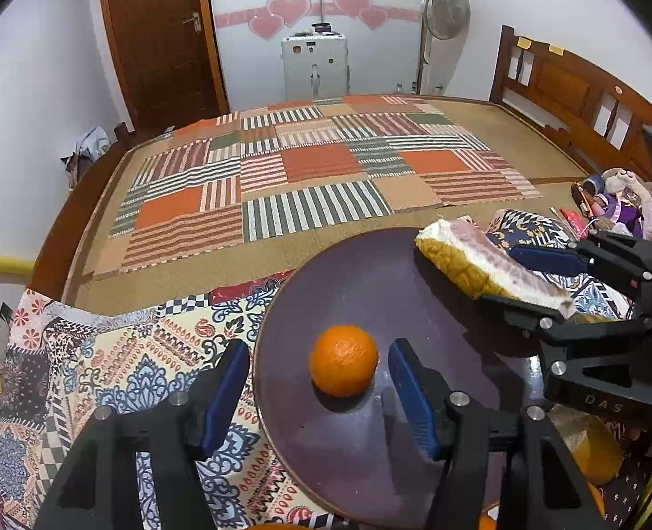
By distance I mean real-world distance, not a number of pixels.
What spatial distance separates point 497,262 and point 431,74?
6.831ft

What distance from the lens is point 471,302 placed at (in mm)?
172

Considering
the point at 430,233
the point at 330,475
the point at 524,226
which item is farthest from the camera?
the point at 524,226

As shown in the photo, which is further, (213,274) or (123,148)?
(123,148)

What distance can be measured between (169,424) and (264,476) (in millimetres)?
94

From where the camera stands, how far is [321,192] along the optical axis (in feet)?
1.897

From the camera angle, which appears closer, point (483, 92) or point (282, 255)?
point (282, 255)

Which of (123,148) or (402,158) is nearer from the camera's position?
(402,158)

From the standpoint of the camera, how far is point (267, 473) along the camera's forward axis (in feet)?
0.393

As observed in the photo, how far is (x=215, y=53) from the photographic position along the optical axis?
125.7 cm

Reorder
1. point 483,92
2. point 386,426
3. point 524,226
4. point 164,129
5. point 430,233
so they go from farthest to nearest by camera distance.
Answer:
point 164,129 → point 483,92 → point 524,226 → point 430,233 → point 386,426

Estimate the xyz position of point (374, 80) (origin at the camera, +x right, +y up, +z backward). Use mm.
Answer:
(359, 1362, -1698)

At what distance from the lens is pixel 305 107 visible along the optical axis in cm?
95.5

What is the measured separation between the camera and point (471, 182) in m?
0.614

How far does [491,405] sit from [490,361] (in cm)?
2.9

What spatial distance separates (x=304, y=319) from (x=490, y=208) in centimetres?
56.9

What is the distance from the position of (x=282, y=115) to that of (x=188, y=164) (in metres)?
0.404

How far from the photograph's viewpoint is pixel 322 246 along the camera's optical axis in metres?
0.479

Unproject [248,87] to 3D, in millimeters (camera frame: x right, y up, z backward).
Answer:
(-516, 1201, -1543)

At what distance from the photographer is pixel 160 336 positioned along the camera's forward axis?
17.9 centimetres

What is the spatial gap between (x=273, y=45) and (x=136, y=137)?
60.27 inches

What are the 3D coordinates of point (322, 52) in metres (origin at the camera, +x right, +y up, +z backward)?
(-0.014, 1.162, -1.185)

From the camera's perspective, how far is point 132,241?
1.687ft
